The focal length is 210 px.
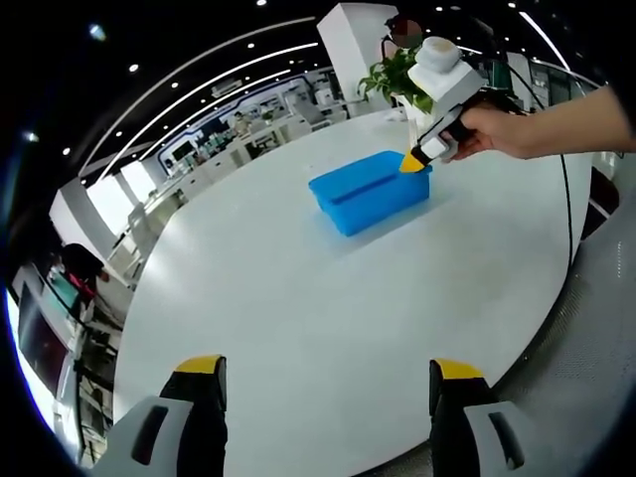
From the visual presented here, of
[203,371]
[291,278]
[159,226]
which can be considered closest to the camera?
[203,371]

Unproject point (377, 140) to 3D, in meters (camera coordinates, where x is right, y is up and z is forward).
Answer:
(0.147, 0.364, 0.562)

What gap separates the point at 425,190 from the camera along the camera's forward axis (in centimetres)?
28.4

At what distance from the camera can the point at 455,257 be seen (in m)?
0.21

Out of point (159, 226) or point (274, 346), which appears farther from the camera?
point (159, 226)

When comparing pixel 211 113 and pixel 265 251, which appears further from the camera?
pixel 211 113

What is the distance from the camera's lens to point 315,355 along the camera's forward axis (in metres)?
0.19

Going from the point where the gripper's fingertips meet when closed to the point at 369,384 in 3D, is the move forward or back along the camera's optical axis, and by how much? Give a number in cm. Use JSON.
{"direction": "forward", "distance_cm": 3.9}

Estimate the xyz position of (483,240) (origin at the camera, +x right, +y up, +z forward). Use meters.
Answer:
(0.191, 0.022, 0.209)

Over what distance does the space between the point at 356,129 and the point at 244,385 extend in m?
0.88

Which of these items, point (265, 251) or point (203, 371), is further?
point (265, 251)

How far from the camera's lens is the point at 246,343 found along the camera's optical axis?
22.1cm

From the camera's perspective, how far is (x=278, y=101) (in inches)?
145.66

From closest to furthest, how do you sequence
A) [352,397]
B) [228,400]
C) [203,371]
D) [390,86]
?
[203,371] < [352,397] < [228,400] < [390,86]

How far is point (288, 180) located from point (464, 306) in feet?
1.63

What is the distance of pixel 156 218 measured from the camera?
208.6cm

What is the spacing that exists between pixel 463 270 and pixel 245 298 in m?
0.28

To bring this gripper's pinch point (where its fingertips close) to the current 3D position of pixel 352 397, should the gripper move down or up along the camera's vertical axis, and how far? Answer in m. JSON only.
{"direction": "down", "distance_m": 0.059}

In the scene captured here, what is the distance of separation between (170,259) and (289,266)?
1.432 feet

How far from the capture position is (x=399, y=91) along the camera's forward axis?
488 mm

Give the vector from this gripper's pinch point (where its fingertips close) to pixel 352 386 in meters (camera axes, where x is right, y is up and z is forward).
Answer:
(0.016, -0.051, 0.042)

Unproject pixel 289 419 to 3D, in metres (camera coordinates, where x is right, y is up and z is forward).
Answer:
(-0.036, -0.146, 0.148)

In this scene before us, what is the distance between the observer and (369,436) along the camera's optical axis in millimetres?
121

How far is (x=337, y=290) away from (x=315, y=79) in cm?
523.6

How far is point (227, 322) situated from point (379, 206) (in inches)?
10.21

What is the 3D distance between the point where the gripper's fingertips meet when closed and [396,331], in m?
0.09

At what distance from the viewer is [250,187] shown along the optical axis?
60.1 cm
